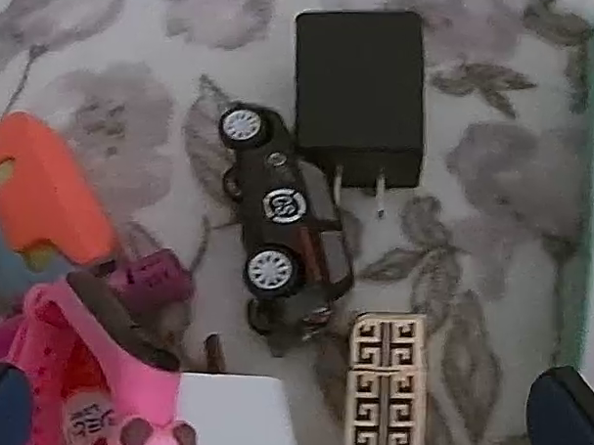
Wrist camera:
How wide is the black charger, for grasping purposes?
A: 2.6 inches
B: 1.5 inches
B
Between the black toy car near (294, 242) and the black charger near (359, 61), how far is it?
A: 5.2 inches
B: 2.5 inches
B
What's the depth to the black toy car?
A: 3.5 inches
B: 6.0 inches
B
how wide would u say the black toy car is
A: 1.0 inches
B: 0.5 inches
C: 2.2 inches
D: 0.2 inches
A
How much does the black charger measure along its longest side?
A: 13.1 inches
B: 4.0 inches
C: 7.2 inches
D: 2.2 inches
D
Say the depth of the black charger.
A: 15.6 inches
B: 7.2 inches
B
